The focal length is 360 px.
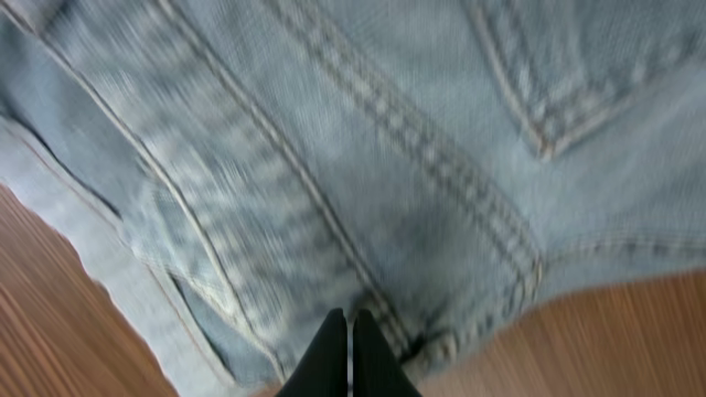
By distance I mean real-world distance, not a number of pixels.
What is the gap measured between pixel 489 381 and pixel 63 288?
0.856ft

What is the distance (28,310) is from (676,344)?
0.40m

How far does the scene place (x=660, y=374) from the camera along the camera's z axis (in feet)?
0.79

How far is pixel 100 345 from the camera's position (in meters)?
0.21

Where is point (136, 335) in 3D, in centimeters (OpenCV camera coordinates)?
(-12.7, 7.9, 20.6)

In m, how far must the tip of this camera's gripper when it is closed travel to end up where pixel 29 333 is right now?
0.22

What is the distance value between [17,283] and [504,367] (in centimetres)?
29.1

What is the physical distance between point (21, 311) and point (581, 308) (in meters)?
0.33

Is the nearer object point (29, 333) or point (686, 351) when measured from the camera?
point (29, 333)

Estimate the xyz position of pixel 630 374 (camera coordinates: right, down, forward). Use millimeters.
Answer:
(186, 118, 238)

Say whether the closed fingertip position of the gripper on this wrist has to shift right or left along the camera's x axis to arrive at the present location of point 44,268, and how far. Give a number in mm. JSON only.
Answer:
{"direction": "left", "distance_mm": 168}

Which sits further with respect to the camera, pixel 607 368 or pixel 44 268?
pixel 607 368

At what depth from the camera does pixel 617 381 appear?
0.24 m

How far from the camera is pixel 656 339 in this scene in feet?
0.76

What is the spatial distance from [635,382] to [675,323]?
4.8 centimetres

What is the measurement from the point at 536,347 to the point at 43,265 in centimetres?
29.4

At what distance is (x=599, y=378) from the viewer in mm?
237

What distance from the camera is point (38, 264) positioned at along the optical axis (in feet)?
0.63

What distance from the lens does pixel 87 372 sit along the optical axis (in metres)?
0.21

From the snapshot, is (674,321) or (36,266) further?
(674,321)

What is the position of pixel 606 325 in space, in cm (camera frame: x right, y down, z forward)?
(16.2, 8.2, 22.8)

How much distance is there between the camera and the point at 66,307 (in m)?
0.20

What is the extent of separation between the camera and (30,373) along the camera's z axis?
20.7cm

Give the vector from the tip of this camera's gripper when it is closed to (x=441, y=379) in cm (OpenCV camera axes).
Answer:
(5.7, 8.2, 13.3)
